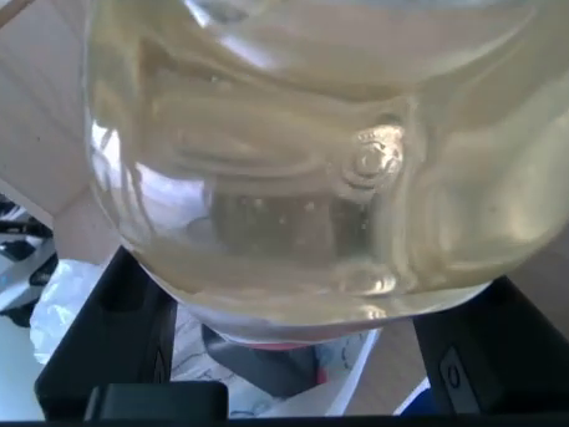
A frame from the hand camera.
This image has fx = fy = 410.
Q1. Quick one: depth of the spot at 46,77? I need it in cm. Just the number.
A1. 54.5

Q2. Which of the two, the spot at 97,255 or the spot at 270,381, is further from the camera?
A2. spot at 97,255

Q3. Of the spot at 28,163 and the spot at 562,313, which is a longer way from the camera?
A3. spot at 28,163

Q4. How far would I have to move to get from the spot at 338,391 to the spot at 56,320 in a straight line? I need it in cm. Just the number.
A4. 19.3

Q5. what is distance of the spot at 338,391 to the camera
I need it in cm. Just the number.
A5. 26.6

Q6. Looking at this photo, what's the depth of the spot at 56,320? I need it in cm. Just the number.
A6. 26.2

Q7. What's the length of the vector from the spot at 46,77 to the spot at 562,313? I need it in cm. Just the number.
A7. 63.3

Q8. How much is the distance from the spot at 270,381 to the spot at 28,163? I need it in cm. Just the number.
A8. 52.6

